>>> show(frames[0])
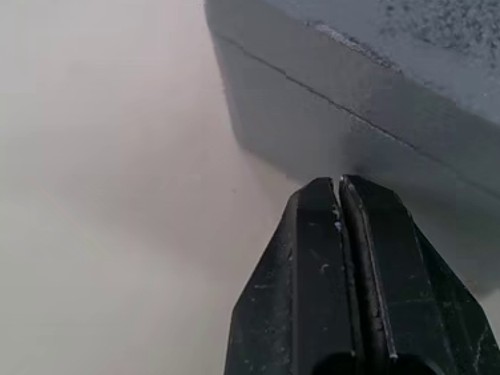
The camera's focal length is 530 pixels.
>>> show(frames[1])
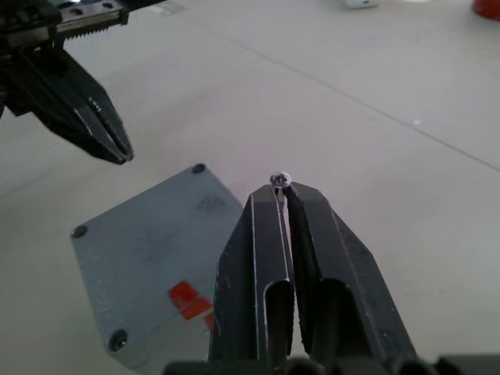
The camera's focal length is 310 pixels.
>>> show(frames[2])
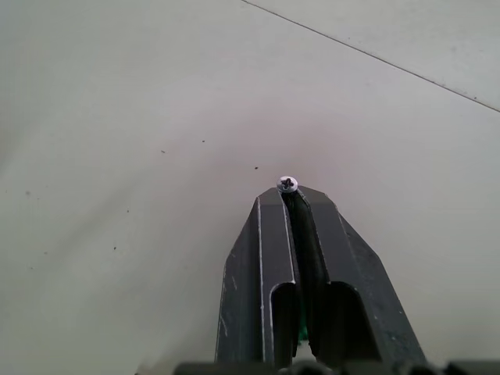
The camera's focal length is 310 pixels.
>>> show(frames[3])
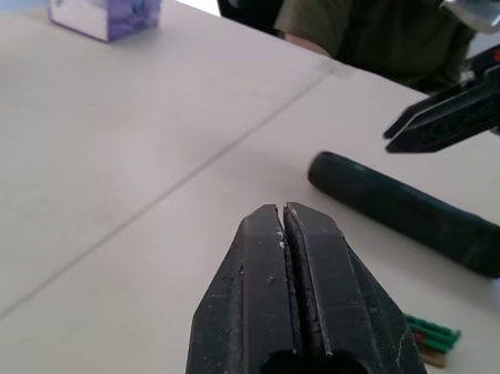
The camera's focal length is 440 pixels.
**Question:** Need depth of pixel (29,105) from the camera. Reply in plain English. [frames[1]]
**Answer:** 151 millimetres or so.

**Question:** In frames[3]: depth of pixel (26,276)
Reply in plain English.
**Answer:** 259 millimetres or so.

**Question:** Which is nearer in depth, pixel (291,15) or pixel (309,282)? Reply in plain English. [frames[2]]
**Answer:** pixel (309,282)

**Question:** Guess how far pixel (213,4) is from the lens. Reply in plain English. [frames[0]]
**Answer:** It's roughly 73 millimetres from the lens.

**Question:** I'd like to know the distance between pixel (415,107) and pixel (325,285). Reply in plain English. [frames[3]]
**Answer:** Close to 285 millimetres.

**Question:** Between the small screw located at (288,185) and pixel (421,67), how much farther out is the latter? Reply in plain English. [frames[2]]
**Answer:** 74 millimetres farther.

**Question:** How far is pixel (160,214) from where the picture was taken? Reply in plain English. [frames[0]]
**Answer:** Its depth is about 111 millimetres.

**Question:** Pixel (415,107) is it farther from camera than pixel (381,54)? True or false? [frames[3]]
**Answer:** false

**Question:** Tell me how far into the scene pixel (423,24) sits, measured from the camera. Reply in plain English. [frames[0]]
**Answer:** Close to 68 millimetres.

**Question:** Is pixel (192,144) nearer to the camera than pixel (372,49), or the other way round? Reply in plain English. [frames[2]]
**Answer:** Pixel (192,144) is closest.

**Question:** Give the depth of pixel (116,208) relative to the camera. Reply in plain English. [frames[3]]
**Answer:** I'd say 320 millimetres.

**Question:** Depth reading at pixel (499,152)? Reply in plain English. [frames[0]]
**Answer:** Its depth is about 66 millimetres.

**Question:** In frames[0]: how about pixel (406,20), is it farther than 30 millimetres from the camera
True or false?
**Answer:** true

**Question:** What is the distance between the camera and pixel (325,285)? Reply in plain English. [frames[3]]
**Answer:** Pixel (325,285) sits about 65 millimetres away.

